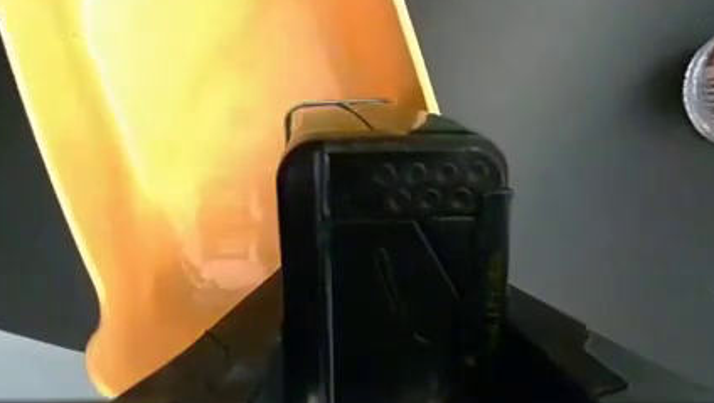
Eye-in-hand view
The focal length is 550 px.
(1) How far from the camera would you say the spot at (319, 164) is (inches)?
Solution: around 2.8 inches
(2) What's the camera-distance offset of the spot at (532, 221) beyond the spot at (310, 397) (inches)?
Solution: around 5.4 inches
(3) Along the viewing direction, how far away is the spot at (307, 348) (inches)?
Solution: around 2.9 inches
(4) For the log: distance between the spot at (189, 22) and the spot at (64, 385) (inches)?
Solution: around 5.5 inches
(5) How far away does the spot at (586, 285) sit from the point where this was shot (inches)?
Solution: around 8.4 inches
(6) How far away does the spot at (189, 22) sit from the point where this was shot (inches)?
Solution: around 7.0 inches
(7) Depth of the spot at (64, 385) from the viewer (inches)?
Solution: around 7.7 inches
